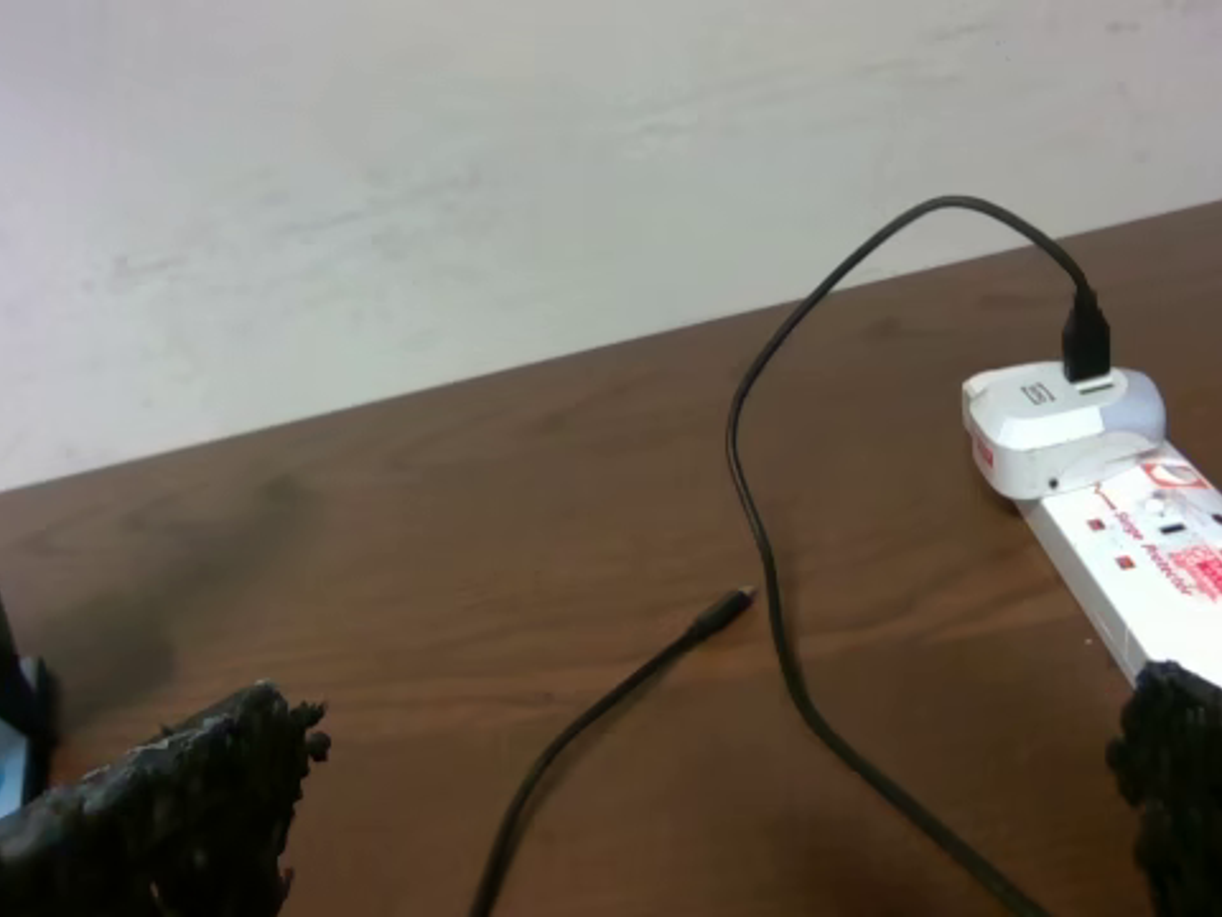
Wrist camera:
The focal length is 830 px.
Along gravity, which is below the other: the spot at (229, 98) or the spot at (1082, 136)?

the spot at (1082, 136)

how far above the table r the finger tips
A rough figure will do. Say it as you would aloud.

seventeen centimetres

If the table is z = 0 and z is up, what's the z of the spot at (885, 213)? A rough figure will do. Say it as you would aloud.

five centimetres

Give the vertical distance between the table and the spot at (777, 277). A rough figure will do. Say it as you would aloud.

two centimetres

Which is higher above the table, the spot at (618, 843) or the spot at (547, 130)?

the spot at (547, 130)

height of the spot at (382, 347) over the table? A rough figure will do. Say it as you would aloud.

four centimetres

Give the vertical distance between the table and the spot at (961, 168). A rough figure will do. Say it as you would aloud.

seven centimetres

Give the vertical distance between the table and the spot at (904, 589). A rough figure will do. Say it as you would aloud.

zero centimetres

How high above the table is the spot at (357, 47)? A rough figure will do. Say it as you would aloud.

twenty-four centimetres

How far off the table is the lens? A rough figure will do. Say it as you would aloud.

twenty-four centimetres

